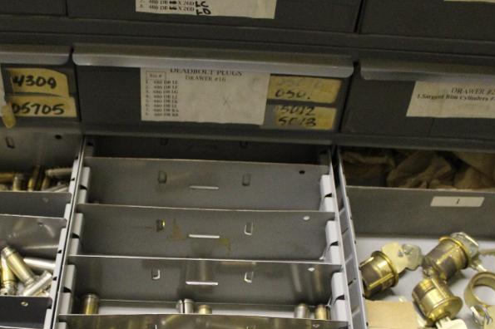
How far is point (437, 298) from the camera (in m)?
0.570
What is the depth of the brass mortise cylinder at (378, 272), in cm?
57.7
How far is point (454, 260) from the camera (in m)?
0.598
